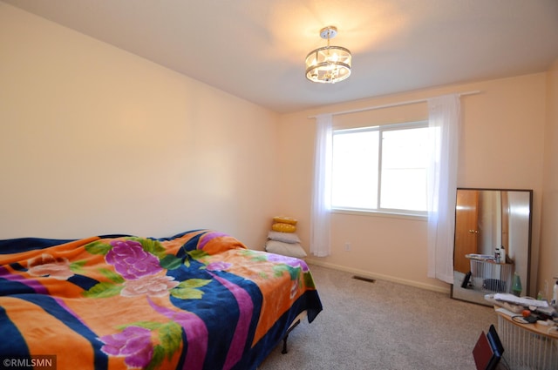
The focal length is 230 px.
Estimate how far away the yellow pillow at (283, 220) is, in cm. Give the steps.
Edges: (272, 218), (297, 221)
Physical size ~ 41.3 cm
Apparent size = sqrt((297 - 272)**2 + (221 - 218)**2) = 25 px
Depth = focal length * physical size / apparent size = 230 * 41.3 / 25 = 380.0 cm
